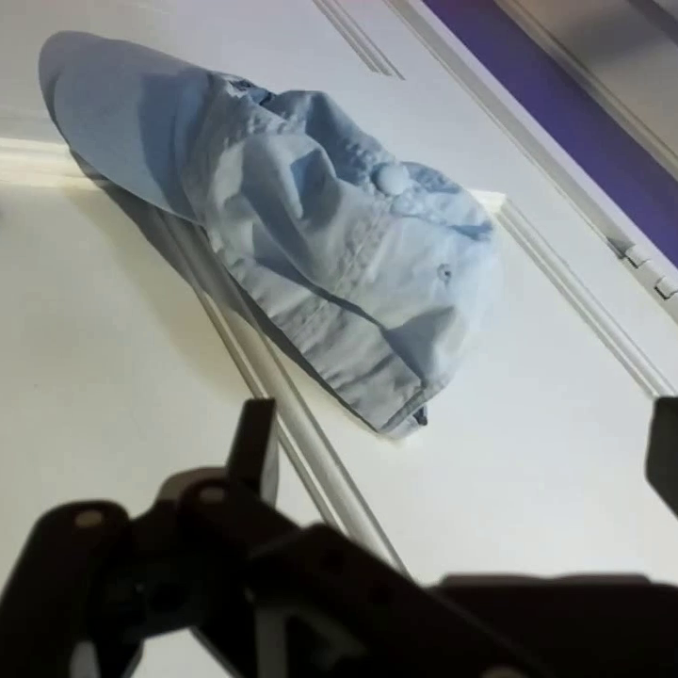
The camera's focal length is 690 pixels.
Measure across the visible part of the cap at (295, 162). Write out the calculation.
True size ≈ 9.2 cm
Opposite edges: (213, 258), (342, 110)
Apparent size = √((342 - 213)² + (258 - 110)²) = 196 px
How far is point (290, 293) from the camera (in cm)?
31.1
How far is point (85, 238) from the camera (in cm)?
33.7
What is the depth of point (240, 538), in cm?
10.2
